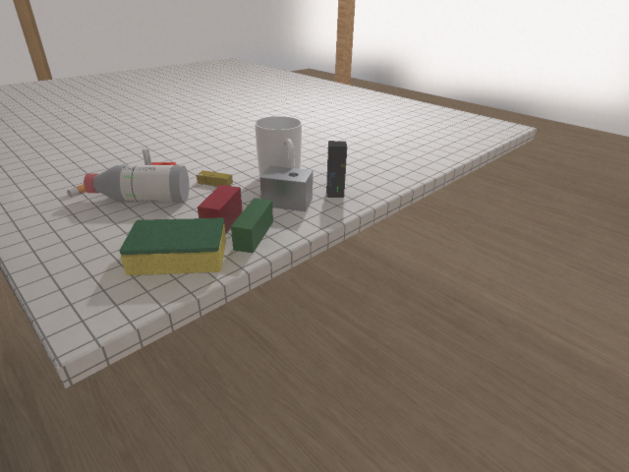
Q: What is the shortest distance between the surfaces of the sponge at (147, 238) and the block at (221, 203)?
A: About 0.5 centimeters
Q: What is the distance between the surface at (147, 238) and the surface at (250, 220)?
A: About 12.3 centimeters
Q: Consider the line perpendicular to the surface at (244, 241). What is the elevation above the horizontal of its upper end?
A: About 0°
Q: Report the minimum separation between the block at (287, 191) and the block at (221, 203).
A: About 3.6 centimeters
